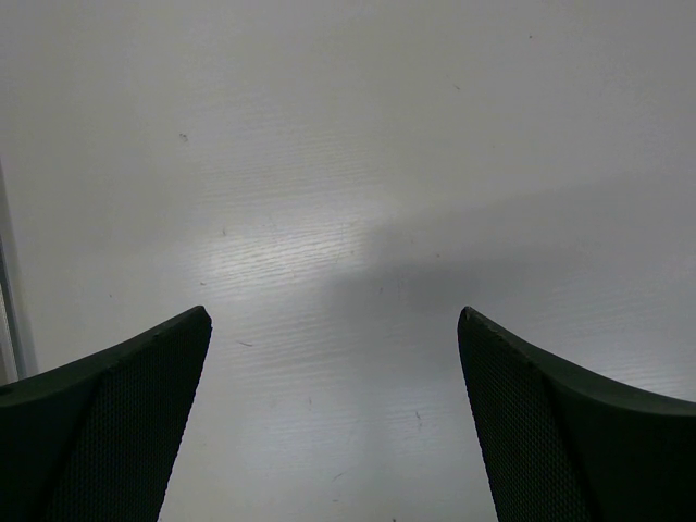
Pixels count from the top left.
**Question:** Give me the depth of the spot at (179, 344).
**Answer:** Somewhere near 12.2 cm.

**Question:** Find out if the spot at (468, 368) is farther than 6 cm from the camera
Answer yes or no.
**Answer:** yes

**Question:** Compare the spot at (418, 333) with the spot at (563, 470): which one is closer to the camera?
**Answer:** It's the spot at (563, 470).

**Question:** Please report the distance between the lens and the spot at (208, 501).
**Answer:** It's 34.0 cm away.

**Question:** Estimate how far from the lens the spot at (110, 447) is.
**Answer:** Close to 8.7 cm.

**Question:** i need the depth for the spot at (227, 51)
**Answer:** It's roughly 32.8 cm from the lens.

